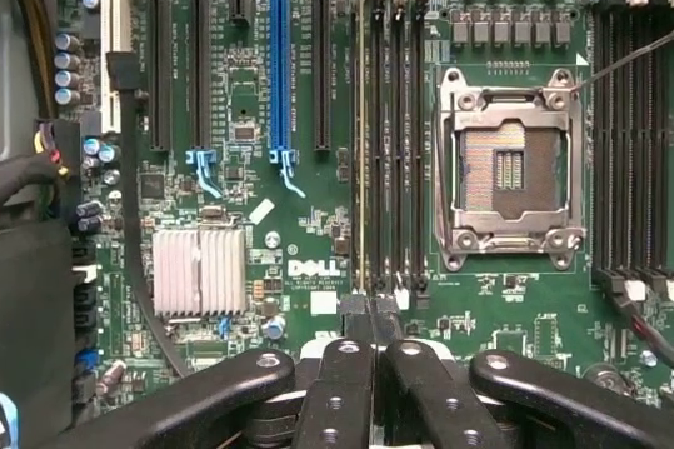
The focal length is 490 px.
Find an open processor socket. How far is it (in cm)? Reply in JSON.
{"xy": [509, 168], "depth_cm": 25.0}
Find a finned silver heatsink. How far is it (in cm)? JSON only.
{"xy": [199, 273], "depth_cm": 24.4}
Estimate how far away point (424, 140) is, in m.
0.248
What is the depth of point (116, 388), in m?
0.253
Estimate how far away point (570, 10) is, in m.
0.251
